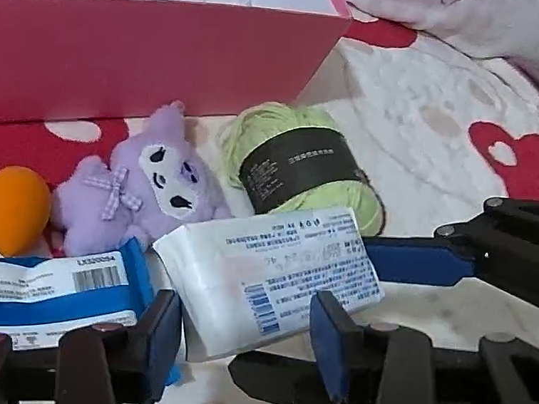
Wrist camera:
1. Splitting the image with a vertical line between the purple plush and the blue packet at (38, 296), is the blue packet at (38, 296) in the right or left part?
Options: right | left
left
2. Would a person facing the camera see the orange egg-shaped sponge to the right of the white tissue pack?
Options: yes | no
yes
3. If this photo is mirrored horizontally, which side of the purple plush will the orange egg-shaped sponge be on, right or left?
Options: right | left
right
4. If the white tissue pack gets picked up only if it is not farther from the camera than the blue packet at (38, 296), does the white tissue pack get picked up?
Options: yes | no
yes
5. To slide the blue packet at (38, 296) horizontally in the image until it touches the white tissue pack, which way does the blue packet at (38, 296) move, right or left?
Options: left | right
right
